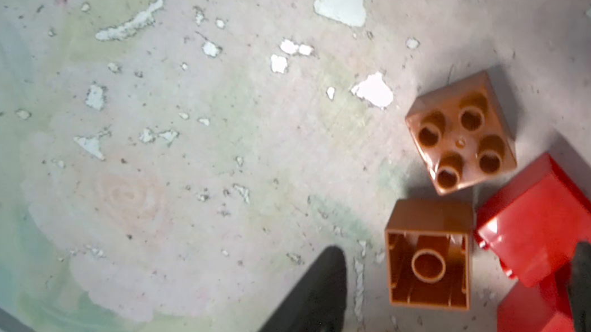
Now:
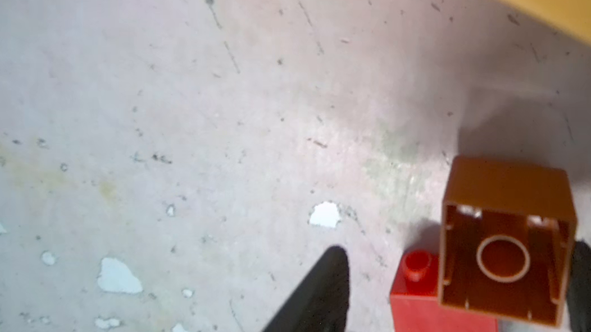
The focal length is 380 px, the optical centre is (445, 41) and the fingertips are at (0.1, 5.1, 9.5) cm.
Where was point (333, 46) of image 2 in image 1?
out of view
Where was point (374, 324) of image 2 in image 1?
[585, 131]
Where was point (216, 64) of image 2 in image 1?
out of view
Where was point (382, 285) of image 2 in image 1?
out of view
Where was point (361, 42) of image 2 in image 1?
out of view
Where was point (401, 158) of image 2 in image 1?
out of view
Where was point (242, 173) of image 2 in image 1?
out of view
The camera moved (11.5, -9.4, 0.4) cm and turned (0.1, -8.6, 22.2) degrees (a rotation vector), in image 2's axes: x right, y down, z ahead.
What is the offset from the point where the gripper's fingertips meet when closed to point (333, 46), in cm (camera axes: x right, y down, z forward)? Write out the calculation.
Same point in image 1: out of view, so can't triangulate
Estimated depth: about 11.5 cm
Right of the camera = (x - centre x) * depth / focal length = (333 - 445) * 11.5 / 380 = -3.4 cm
Down from the camera = (y - centre y) * depth / focal length = (46 - 41) * 11.5 / 380 = 0.2 cm
Offset = (right, down, depth) - fingertips = (-3.4, 0.2, 11.5) - (0.1, 5.1, 9.5) = (-3.5, -4.9, 2.0) cm
Is that point where the fingertips would close? no
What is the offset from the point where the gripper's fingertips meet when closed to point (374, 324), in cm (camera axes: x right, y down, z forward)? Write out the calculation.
Same point in image 1: (585, 131)
Lens distortion: small
With the camera's turn undone = (585, 131) rotated by (-0.1, 8.6, -22.2) degrees = (679, 63)
Shift in x = 679 - 374 = 305 px
Pixels from centre = 679 - 445 = 234 px
Depth = (focal length * move right - pixels from centre * move ahead) / shift = (380 * 11.5 - 234 * 0.4) / 305 = (4370 - 93.6) / 305 = 4276.4 / 305 = 14.0 cm
Right of the camera: about -2.6 cm
Down from the camera: about 9.7 cm
Offset = (right, down, depth) - fingertips = (-2.6, 9.7, 14.0) - (0.1, 5.1, 9.5) = (-2.7, 4.6, 4.5) cm
Is that point where the fingertips would close? no
